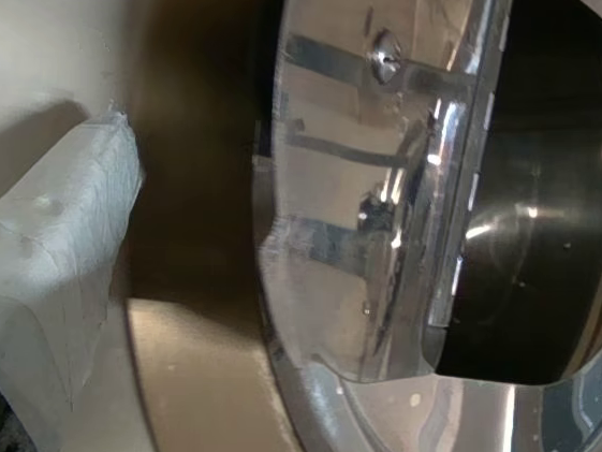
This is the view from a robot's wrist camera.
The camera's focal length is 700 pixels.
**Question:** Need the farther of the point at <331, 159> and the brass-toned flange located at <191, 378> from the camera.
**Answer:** the brass-toned flange located at <191, 378>

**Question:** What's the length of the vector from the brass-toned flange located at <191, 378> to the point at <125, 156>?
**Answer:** around 2.3 inches

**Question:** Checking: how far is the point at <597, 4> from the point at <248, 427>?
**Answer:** around 7.7 inches

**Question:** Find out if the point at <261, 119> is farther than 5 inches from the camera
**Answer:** yes

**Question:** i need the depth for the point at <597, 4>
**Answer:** around 9.8 inches

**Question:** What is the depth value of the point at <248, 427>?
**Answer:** around 6.6 inches

